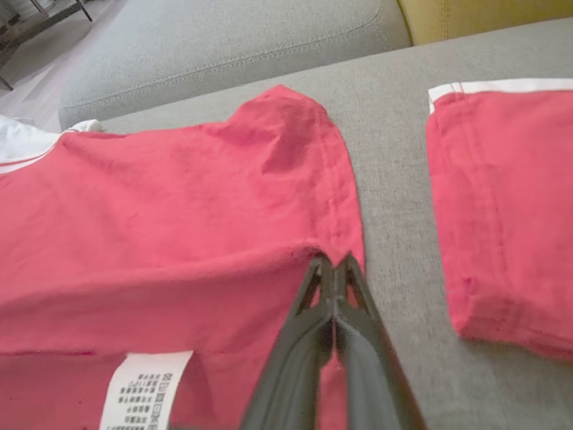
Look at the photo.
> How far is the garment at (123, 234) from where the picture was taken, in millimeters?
236 millimeters
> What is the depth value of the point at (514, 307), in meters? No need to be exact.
0.11 meters
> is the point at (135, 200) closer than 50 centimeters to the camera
Yes
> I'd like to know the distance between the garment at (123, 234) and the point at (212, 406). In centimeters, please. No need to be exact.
13 centimeters
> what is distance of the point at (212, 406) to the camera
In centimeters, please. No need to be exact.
15 centimeters
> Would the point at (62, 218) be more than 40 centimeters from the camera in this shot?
No
